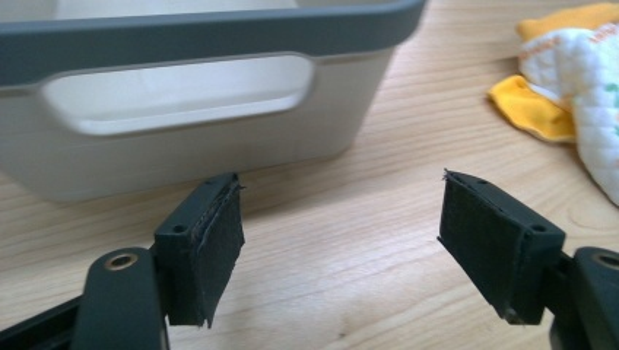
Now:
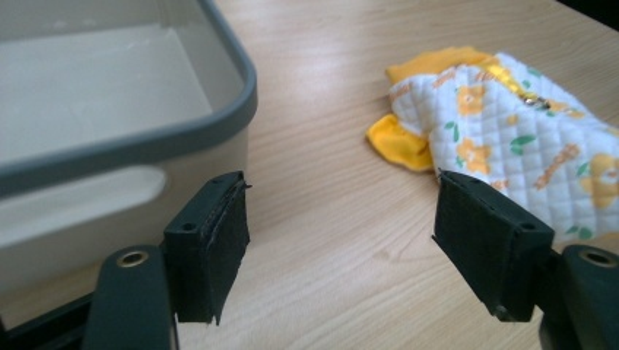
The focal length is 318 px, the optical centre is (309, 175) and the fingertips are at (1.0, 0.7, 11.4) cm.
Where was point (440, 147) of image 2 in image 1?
[594, 113]
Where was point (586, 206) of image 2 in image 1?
out of view
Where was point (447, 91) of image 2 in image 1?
[609, 47]
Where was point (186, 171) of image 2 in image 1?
[331, 79]
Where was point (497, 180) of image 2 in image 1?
out of view
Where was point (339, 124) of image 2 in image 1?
[455, 80]
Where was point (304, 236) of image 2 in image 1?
[423, 191]
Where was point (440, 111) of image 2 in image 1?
[598, 70]
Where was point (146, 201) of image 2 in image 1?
[284, 109]
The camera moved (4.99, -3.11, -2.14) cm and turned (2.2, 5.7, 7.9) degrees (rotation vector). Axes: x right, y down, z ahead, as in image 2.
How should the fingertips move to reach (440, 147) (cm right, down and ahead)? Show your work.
In image 1: (594, 113)
Lens distortion: small
Corrected for the turn = (594, 113) rotated by (-2.2, -5.7, -7.9) degrees = (530, 97)
Disparity in x = 530 - 440 = 90 px
Pixels from centre = 530 - 309 = 221 px
Depth = (focal length · move right - pixels from centre · move ahead) / disparity = (318 · 4.99 - 221 · (-2.14)) / 90 = (1586.82 - (-472.94)) / 90 = 2059.76 / 90 = 22.9 cm
Right of the camera = (x - centre x) · depth / focal length = (440 - 309) · 22.9 / 318 = 9.4 cm
Down from the camera = (y - centre y) · depth / focal length = (147 - 175) · 22.9 / 318 = -2.0 cm
From the fingertips = (right, down, depth) - fingertips = (9.4, -2.0, 22.9) - (1.0, 0.7, 11.4) = (8.4, -2.7, 11.5) cm
If I closed now, would that point be between the fingertips? no
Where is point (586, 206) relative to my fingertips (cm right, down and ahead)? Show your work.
In image 1: out of view, so can't triangulate
Depth by eye ≈ 18.4 cm
Right of the camera ≈ 16.2 cm
Down from the camera ≈ 1.8 cm
From the fingertips = (right, down, depth) - fingertips = (16.2, 1.8, 18.4) - (1.0, 0.7, 11.4) = (15.2, 1.1, 7.0) cm
If I closed now, would that point be between the fingertips? no
